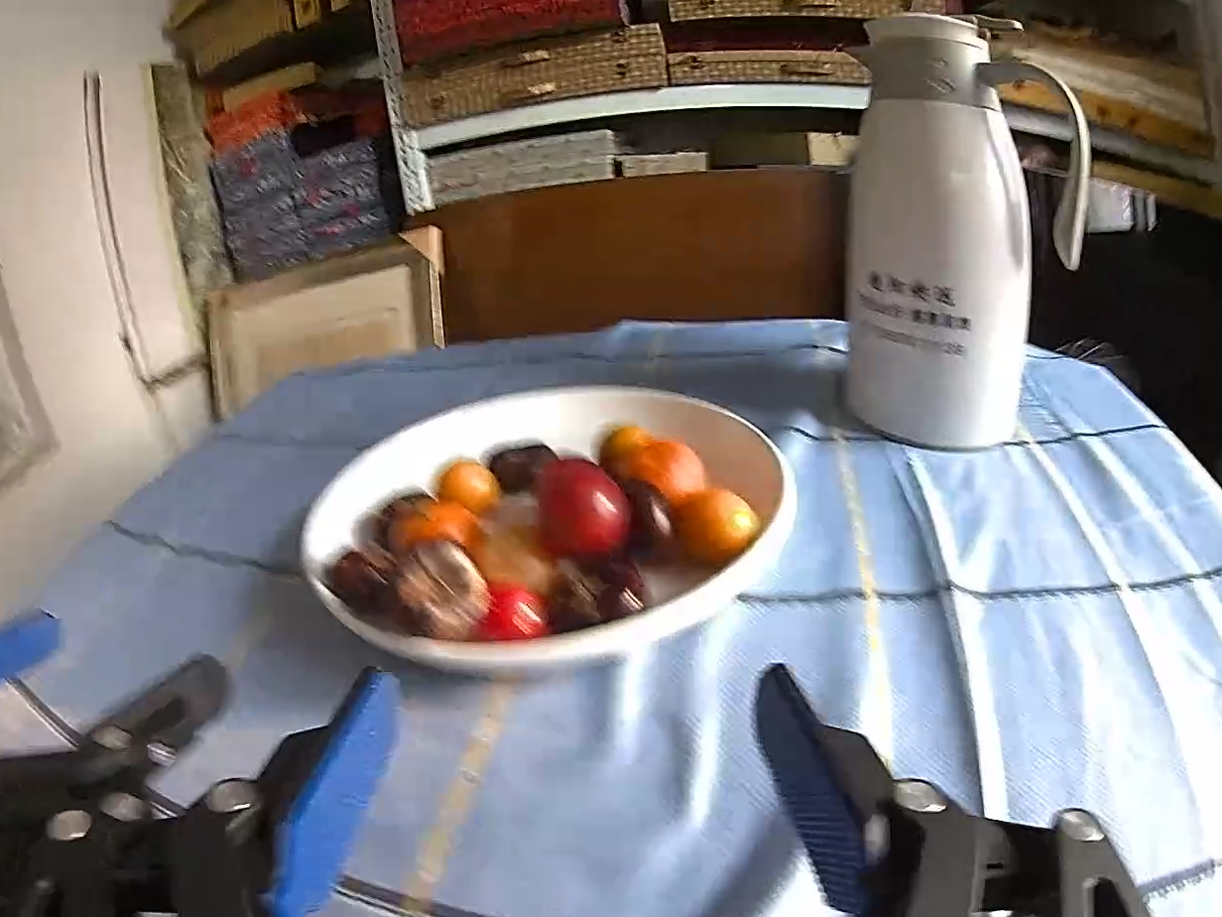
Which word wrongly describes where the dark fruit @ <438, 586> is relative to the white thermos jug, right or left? Right.
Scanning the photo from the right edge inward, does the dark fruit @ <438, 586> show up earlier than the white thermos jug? No.
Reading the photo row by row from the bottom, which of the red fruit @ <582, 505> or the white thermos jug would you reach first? The red fruit.
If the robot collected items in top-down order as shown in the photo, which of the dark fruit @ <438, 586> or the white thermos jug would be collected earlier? The white thermos jug.
